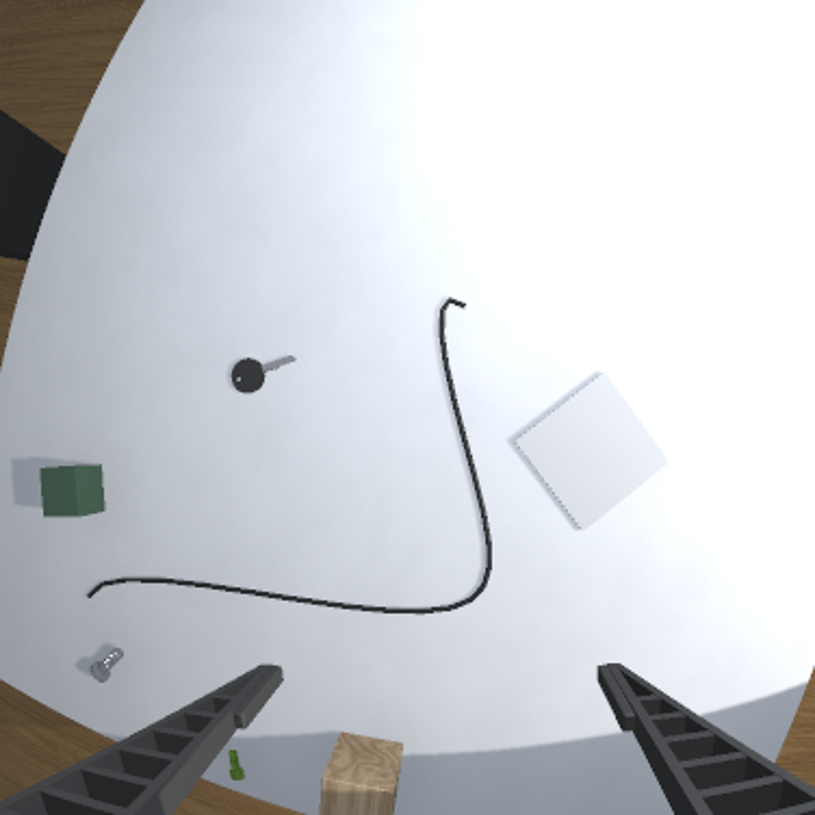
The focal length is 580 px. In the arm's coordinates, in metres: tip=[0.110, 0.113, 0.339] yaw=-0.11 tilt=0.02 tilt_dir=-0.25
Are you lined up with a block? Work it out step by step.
Block: at (358, 796)
Going straight down, the gripper lands at: (455, 511)
Gap right in the picture ≈ -0.073 m
Gap up in the picture ≈ -0.196 m
Picture right, in the arm's axes = (cos(yaw), sin(yaw)) = (cos(-0.11), sin(-0.11)) = (0.994, -0.110)
Picture up, in the arm's axes = (-sin(yaw), cos(yaw)) = (0.110, 0.994)
Move = gap right · picture right + gap up · picture up = -0.073 · (0.994, -0.110) + (-0.196) · (0.110, 0.994) = (-0.094, -0.187) m
Target = tip + move = (0.110, 0.113) + (-0.094, -0.187) = (0.016, -0.074) m
Distance to move = √((-0.094)² + (-0.187)²) = 0.209 m
Lined up (within 0.02 m)? 0.209 ≥ 0.02, so no
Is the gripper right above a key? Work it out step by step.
Key: at (254, 373)
Going straight down, the gripper lands at: (455, 511)
Gap right in the picture ≈ -0.150 m
Gap up in the picture ≈ 0.104 m
Picture right, in the arm's axes = (cos(yaw), sin(yaw)) = (cos(-0.11), sin(-0.11)) = (0.994, -0.110)
Picture up, in the arm's axes = (-sin(yaw), cos(yaw)) = (0.110, 0.994)
Move = gap right · picture right + gap up · picture up = -0.150 · (0.994, -0.110) + 0.104 · (0.110, 0.994) = (-0.138, 0.120) m
Target = tip + move = (0.110, 0.113) + (-0.138, 0.120) = (-0.028, 0.233) m
Distance to move = √((-0.138)² + 0.120²) = 0.183 m
Lined up (within 0.02 m)? 0.183 ≥ 0.02, so no
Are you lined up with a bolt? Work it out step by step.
Bolt: at (237, 768)
Going straight down, the gripper lands at: (455, 511)
Gap right in the picture ≈ -0.194 m
Gap up in the picture ≈ -0.225 m
Picture right, in the arm's axes = (cos(yaw), sin(yaw)) = (cos(-0.11), sin(-0.11)) = (0.994, -0.110)
Picture up, in the arm's axes = (-sin(yaw), cos(yaw)) = (0.110, 0.994)
Move = gap right · picture right + gap up · picture up = -0.194 · (0.994, -0.110) + (-0.225) · (0.110, 0.994) = (-0.218, -0.202) m
Target = tip + move = (0.110, 0.113) + (-0.218, -0.202) = (-0.108, -0.089) m
Distance to move = √((-0.218)² + (-0.202)²) = 0.297 m
Lined up (within 0.02 m)? 0.297 ≥ 0.02, so no
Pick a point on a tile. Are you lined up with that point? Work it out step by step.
Tile: at (592, 451)
Going straight down, the gripper lands at: (455, 511)
Gap right in the picture ≈ 0.100 m
Gap up in the picture ≈ 0.042 m
Picture right, in the arm's axes = (cos(yaw), sin(yaw)) = (cos(-0.11), sin(-0.11)) = (0.994, -0.110)
Picture up, in the arm's axes = (-sin(yaw), cos(yaw)) = (0.110, 0.994)
Move = gap right · picture right + gap up · picture up = 0.100 · (0.994, -0.110) + 0.042 · (0.110, 0.994) = (0.104, 0.031) m
Target = tip + move = (0.110, 0.113) + (0.104, 0.031) = (0.214, 0.144) m
Distance to move = √(0.104² + 0.031²) = 0.109 m
Lined up (within 0.02 m)? 0.109 ≥ 0.02, so no
